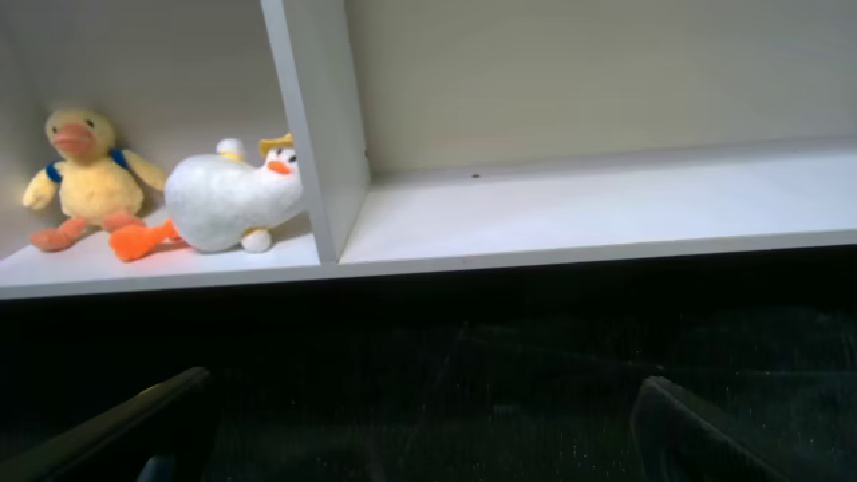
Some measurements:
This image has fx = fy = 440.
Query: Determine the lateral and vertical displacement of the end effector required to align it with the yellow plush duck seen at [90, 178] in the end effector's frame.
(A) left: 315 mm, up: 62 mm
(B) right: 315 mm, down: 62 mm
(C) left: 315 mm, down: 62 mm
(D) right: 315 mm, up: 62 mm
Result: (C) left: 315 mm, down: 62 mm
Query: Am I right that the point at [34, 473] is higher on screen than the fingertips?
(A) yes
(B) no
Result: (B) no
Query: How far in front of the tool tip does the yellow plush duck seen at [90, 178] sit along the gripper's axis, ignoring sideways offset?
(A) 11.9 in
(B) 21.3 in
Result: (A) 11.9 in
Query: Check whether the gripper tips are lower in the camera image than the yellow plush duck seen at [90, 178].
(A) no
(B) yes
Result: (B) yes
